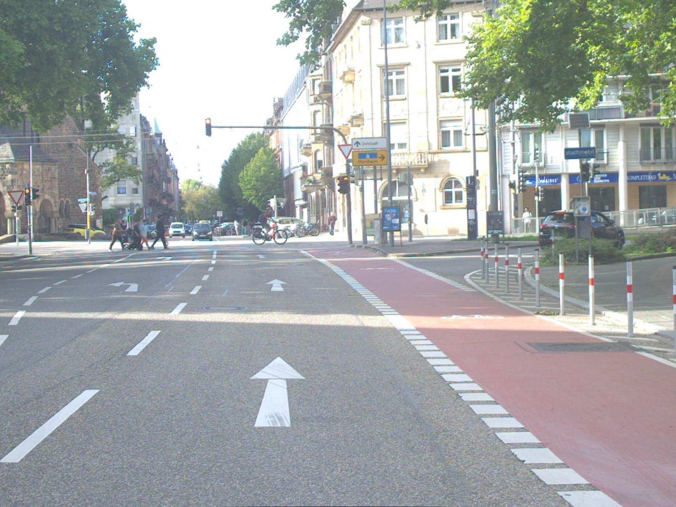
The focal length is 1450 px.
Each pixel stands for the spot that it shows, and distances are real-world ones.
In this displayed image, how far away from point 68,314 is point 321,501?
14.3m

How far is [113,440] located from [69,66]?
48294 mm

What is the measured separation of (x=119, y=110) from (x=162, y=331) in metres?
50.2

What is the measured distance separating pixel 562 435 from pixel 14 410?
4140mm

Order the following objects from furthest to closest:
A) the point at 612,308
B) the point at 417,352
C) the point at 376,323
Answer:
the point at 612,308 → the point at 376,323 → the point at 417,352

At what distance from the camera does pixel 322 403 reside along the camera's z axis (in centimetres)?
1163

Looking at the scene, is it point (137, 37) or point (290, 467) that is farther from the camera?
point (137, 37)

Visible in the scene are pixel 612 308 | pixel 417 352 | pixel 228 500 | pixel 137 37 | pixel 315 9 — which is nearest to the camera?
pixel 228 500

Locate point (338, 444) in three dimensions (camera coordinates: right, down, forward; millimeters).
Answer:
(3, 1251, 9538)

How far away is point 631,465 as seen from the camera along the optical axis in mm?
8790

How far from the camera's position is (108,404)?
11.4 metres

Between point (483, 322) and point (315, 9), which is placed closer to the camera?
point (483, 322)

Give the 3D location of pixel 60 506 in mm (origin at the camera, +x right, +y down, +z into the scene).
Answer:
(-1423, 1290, 7424)

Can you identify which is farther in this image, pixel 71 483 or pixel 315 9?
pixel 315 9

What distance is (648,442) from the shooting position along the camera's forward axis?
9.68 meters

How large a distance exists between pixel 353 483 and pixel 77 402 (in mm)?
4001

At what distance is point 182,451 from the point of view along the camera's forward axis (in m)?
9.21

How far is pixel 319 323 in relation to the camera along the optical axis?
65.1 ft

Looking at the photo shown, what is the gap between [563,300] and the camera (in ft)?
83.5

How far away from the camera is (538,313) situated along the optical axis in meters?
22.1

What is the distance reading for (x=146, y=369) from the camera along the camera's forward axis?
13990 mm

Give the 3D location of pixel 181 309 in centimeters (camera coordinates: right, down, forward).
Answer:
(-243, 86, 2255)

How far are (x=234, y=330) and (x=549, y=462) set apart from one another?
9935mm
